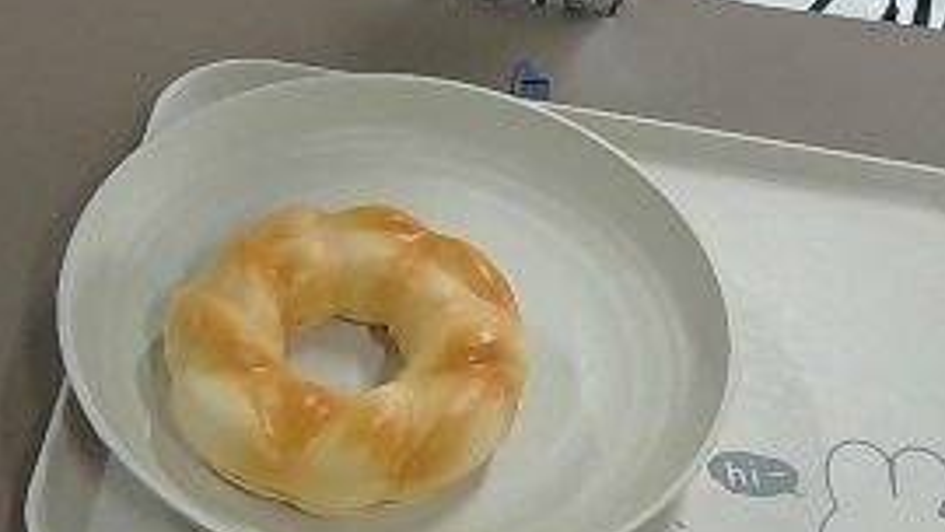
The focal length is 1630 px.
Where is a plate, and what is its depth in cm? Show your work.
Position in the image: (624, 309)
Edges: (61, 330), (729, 330)
Size in pixels = 729 − 61 = 668 px
Actual size ≈ 19.6 cm
Depth = focal length × actual size ÷ size in pixels = 1630 × 19.6 ÷ 668 = 47.8 cm
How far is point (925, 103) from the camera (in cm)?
64.3
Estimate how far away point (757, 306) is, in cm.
54.6
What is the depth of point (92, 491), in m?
0.444
